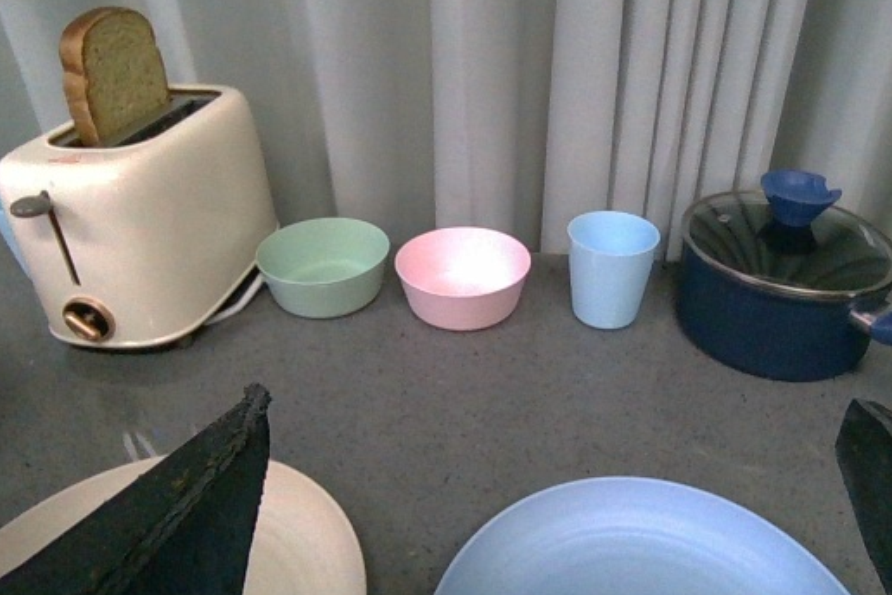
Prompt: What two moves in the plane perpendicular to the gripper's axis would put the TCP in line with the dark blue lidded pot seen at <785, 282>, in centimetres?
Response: It's 20.0 centimetres right and 18.6 centimetres down.

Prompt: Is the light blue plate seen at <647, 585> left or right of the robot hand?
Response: From what I can see, right.

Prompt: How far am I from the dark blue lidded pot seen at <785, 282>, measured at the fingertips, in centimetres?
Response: It measures 43.8 centimetres.

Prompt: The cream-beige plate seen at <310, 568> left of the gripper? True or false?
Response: true

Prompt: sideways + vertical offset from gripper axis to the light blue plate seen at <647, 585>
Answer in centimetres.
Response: The gripper should go 7.6 centimetres right and 26.8 centimetres down.

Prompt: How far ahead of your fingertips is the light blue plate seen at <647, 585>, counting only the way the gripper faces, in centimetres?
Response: Around 16.0 centimetres to go.

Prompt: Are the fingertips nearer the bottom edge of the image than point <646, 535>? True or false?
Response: False.

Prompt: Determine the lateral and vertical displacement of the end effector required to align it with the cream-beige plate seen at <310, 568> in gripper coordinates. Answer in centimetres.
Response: Shift 10.5 centimetres left and 25.4 centimetres down.

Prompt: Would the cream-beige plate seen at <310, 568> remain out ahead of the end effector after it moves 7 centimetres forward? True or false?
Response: true

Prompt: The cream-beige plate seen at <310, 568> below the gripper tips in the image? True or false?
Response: True.

